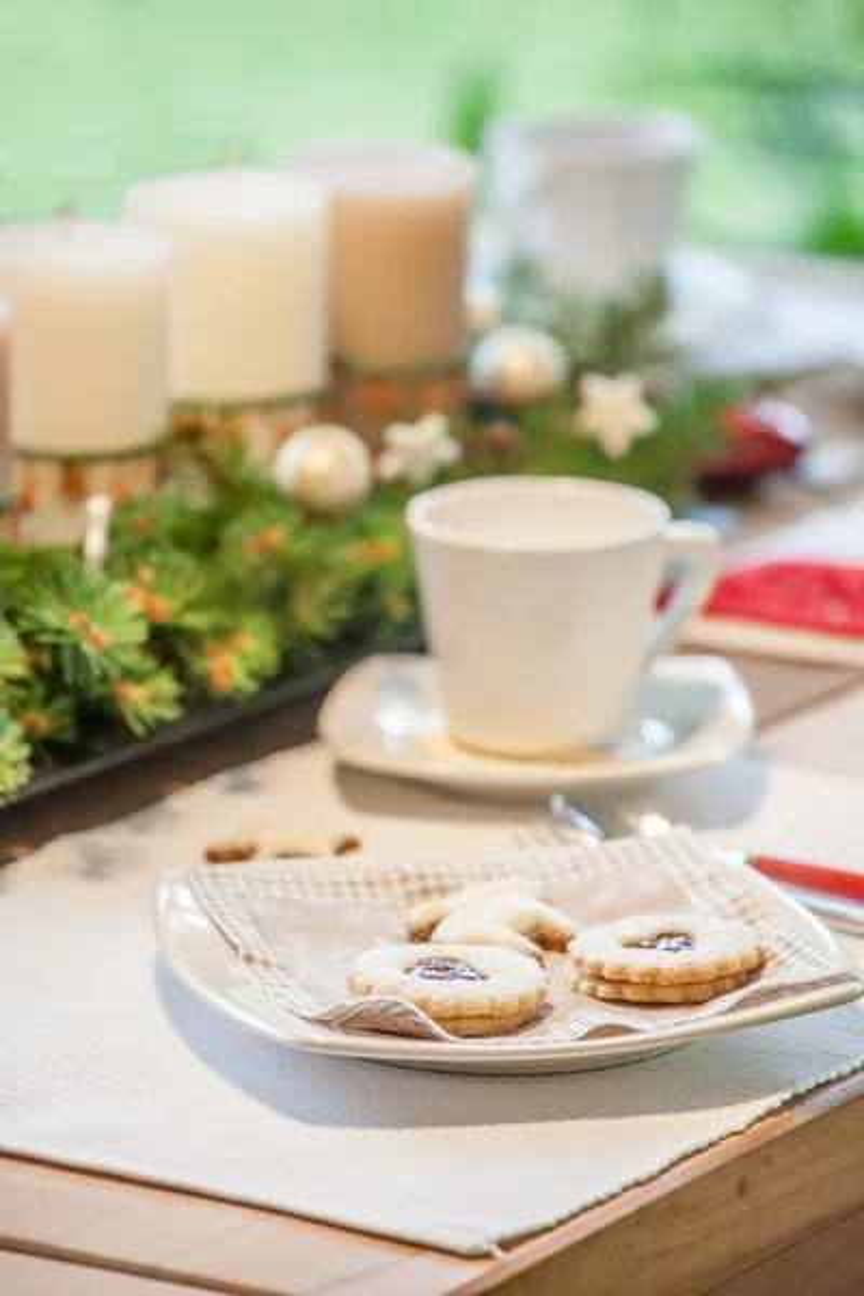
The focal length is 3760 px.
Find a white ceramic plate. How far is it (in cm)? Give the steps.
Location: (422, 746)
Endpoints: (322, 733), (750, 729)
Size in pixels = √((750 − 322)² + (733 − 729)²) = 428 px
True size ≈ 14.5 cm
Distance = focal length × true size ÷ size in pixels = 3760 × 14.5 ÷ 428 = 127.4 cm
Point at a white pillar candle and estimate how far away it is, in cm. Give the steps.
Location: (243, 281)
Endpoints: (221, 171), (266, 398)
Size in pixels = √((266 − 221)² + (398 − 171)²) = 231 px
True size ≈ 8.9 cm
Distance = focal length × true size ÷ size in pixels = 3760 × 8.9 ÷ 231 = 144.9 cm
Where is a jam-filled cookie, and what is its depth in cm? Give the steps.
Location: (456, 983)
Endpoints: (353, 968), (545, 999)
Size in pixels = √((545 − 353)² + (999 − 968)²) = 194 px
True size ≈ 5.4 cm
Distance = focal length × true size ÷ size in pixels = 3760 × 5.4 ÷ 194 = 104.7 cm
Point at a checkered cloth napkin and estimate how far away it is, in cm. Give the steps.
Location: (582, 882)
Endpoints: (212, 921), (847, 973)
Size in pixels = √((847 − 212)² + (973 − 921)²) = 637 px
True size ≈ 18.9 cm
Distance = focal length × true size ÷ size in pixels = 3760 × 18.9 ÷ 637 = 111.6 cm
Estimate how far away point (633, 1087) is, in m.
1.045
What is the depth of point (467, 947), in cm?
106.2
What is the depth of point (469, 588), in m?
1.233
